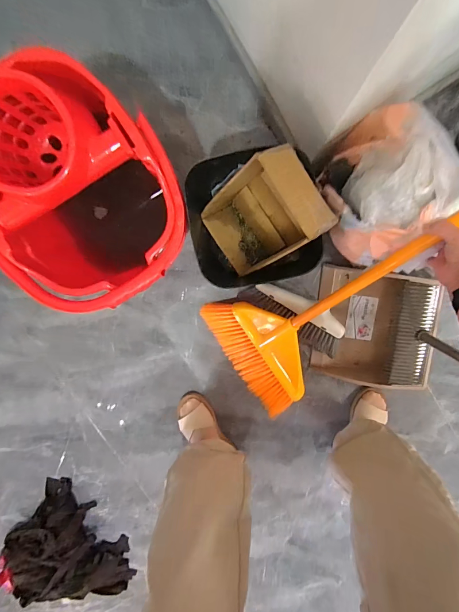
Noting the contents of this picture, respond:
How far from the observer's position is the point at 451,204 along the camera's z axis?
0.428 metres

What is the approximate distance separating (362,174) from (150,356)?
0.647m

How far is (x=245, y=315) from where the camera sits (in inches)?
28.92

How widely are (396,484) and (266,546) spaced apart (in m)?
0.555

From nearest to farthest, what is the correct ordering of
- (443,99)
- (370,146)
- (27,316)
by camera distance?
1. (370,146)
2. (443,99)
3. (27,316)

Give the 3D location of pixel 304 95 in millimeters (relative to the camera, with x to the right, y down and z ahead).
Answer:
(117, -325, 485)

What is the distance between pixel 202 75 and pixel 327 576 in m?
1.368

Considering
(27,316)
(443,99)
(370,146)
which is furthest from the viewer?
(27,316)

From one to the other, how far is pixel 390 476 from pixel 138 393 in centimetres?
61.4

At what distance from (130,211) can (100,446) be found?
0.615 m

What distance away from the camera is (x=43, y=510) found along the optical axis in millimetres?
952

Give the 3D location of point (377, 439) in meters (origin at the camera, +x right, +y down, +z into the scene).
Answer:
(0.322, 0.287, 0.702)

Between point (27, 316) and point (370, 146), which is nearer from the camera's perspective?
point (370, 146)

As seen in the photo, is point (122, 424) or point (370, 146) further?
point (122, 424)

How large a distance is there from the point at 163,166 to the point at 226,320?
0.390 metres

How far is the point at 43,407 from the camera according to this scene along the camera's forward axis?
921 millimetres

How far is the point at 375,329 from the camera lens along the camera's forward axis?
819mm

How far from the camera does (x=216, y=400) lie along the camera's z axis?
0.883 metres

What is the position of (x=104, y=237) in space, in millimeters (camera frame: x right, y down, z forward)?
(-282, -162, 788)

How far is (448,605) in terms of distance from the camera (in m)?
0.383

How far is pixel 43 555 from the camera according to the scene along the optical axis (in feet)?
2.998

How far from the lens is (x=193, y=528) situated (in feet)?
1.785
